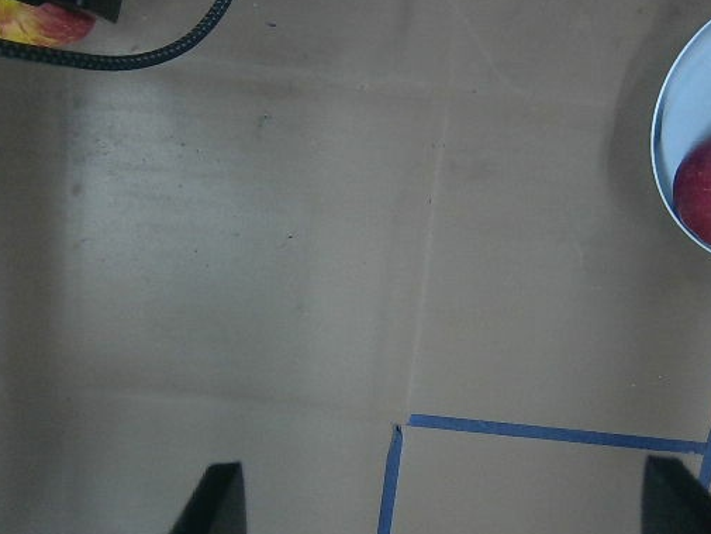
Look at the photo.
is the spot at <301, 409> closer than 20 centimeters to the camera Nope
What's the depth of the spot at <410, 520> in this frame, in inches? 20
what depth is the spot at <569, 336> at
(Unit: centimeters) 46
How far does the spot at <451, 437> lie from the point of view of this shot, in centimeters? 49
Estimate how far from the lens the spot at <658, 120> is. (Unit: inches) 16
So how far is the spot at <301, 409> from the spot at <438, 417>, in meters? 0.10
